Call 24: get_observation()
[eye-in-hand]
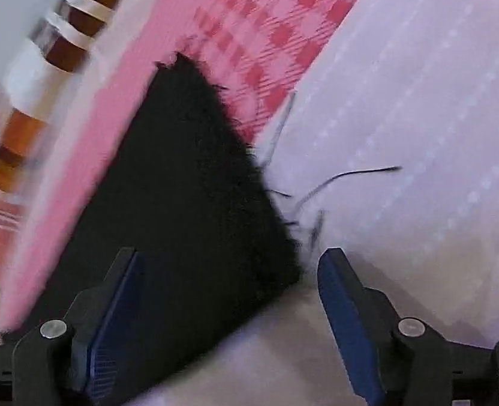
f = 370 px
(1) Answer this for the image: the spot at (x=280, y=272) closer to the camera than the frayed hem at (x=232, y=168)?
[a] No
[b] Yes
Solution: b
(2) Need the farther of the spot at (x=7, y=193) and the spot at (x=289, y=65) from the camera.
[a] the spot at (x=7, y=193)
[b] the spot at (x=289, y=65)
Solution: a
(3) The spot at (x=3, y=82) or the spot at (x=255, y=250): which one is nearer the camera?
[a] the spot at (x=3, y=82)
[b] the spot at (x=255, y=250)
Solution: b
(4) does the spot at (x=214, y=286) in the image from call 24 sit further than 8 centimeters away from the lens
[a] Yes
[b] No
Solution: a
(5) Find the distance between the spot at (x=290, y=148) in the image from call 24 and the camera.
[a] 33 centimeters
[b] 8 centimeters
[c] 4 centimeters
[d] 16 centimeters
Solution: d
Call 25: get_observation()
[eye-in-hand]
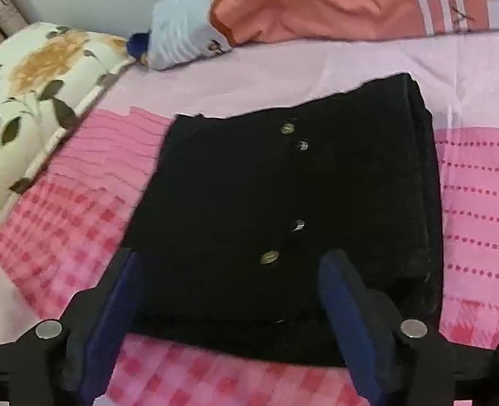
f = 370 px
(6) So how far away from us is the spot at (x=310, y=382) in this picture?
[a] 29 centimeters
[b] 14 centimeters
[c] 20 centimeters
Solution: c
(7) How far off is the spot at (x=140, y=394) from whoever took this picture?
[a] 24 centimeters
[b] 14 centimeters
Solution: a
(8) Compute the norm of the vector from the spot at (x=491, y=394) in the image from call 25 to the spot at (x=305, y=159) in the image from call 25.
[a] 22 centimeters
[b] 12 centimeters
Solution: a
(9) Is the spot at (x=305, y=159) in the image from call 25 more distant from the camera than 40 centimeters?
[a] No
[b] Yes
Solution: a
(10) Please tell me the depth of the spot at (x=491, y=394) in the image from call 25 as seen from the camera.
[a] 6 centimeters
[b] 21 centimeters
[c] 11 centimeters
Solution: a
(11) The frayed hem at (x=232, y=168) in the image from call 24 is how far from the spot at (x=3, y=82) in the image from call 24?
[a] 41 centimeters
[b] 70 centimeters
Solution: b
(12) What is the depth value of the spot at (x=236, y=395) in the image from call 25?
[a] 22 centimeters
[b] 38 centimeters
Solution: a
